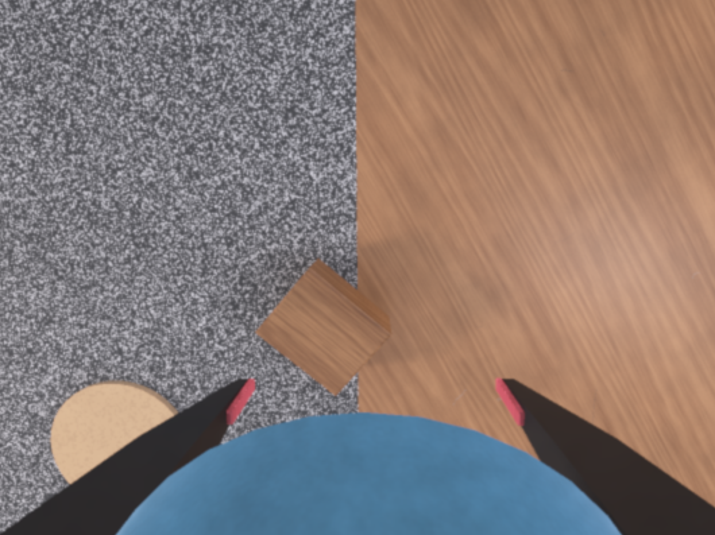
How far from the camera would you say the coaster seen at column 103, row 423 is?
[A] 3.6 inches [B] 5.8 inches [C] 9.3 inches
C
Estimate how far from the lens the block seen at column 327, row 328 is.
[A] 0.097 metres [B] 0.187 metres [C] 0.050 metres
B
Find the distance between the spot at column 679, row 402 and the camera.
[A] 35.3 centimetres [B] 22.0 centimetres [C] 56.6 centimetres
B
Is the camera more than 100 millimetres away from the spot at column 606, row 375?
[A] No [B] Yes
B
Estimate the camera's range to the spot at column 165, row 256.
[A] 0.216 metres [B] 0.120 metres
A
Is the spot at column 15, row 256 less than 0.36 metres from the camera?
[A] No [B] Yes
B
